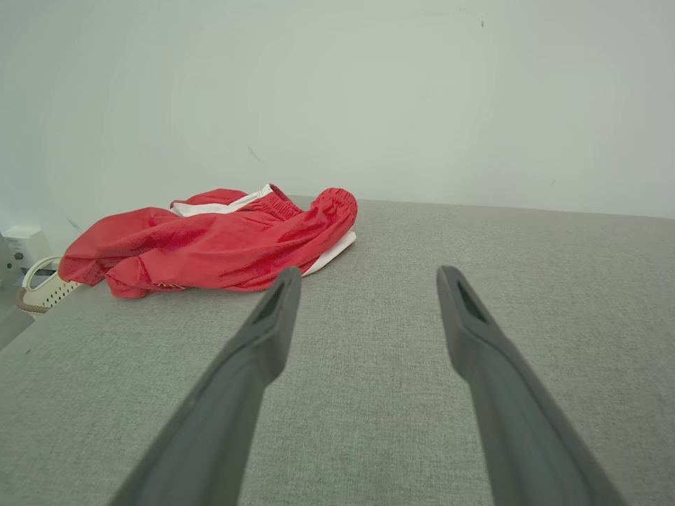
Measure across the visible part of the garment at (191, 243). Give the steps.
Actual span ~ 28.2 cm
Opposite edges: (64, 254), (350, 230)
Apparent span = sqrt((350 - 64)**2 + (254 - 230)**2) = 287 px
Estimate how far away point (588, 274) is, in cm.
31.1
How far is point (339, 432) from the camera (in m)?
0.196
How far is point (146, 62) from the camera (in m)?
0.573
